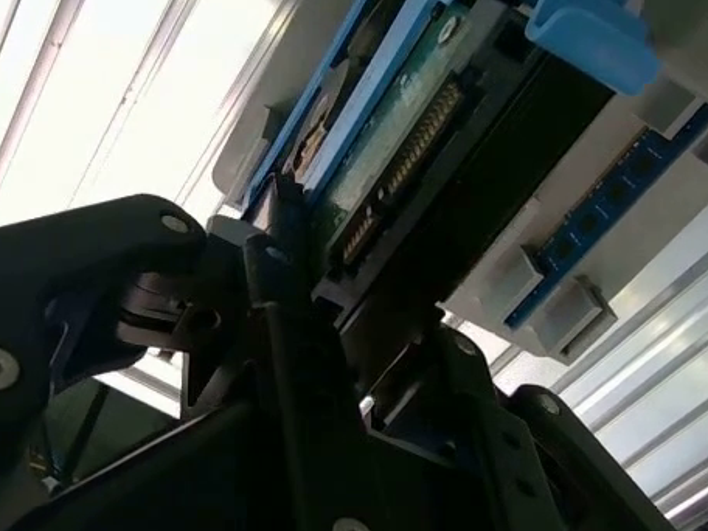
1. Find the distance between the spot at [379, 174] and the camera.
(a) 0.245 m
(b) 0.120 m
b
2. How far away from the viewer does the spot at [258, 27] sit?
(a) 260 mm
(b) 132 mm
a
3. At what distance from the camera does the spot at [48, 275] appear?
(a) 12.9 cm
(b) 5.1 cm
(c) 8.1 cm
c
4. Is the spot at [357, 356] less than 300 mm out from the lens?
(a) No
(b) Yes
b
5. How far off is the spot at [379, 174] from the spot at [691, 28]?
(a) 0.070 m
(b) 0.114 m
a
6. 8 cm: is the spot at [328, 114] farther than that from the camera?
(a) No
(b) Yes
b
